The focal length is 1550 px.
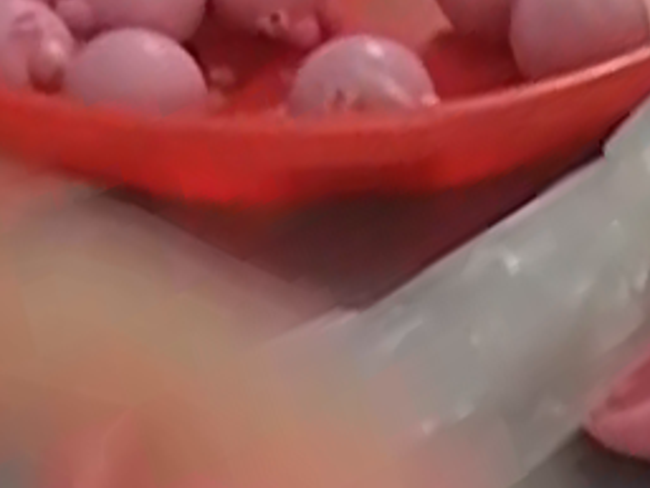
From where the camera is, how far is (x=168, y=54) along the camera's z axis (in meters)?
0.322

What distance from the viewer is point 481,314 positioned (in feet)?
0.800

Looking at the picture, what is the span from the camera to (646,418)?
24.9 centimetres

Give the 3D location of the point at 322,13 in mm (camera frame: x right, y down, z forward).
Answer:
(-1, -53, 355)

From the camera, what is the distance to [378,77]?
313 mm

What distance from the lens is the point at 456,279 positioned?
9.49 inches

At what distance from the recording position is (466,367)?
0.811ft

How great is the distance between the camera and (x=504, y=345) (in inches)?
9.71

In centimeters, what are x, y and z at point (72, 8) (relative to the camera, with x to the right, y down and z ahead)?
(-5.8, -5.4, 35.3)

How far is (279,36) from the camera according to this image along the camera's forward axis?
35.3 cm

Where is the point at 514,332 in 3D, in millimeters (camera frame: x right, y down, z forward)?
(30, 14, 246)

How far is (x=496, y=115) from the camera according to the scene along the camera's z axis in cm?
29.8
